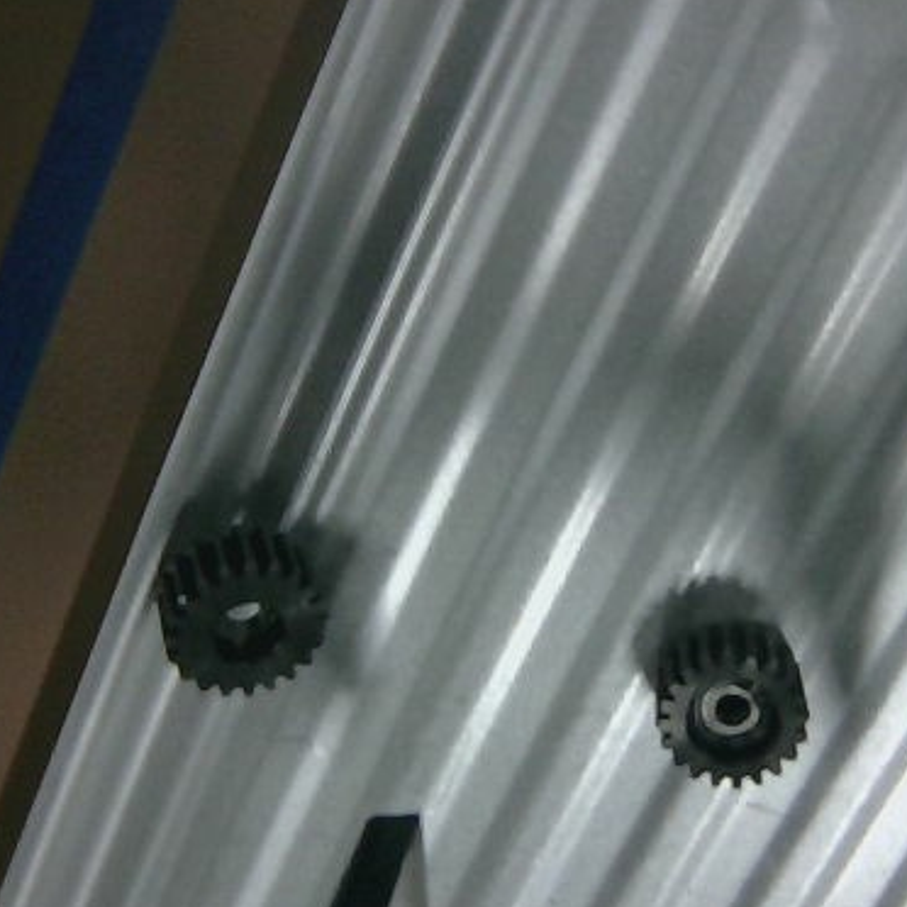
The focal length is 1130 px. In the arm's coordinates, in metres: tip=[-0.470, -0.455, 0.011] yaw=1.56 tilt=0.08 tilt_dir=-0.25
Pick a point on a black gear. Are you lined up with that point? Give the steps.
Black gear: pixel (240, 605)
Spot straight below the gripper: (673, 804)
Offset right in the picture ≈ -0.060 m
Offset up in the picture ≈ 0.037 m
Picture right, in the arm's axes = (cos(yaw), sin(yaw)) = (cos(1.56), sin(1.56)) = (0.011, 1.000)
Picture up, in the arm's axes = (-sin(yaw), cos(yaw)) = (-1.000, 0.011)
Move = offset right × picture right + offset up × picture up = -0.060 × (0.011, 1.000) + 0.037 × (-1.000, 0.011) = (-0.038, -0.060) m
Goal = tip + move = (-0.470, -0.455) + (-0.038, -0.060) = (-0.508, -0.515) m
Distance to move = √((-0.038)² + (-0.060)²) = 0.071 m
Lined up (within 0.02 m)? 0.071 ≥ 0.02, so no
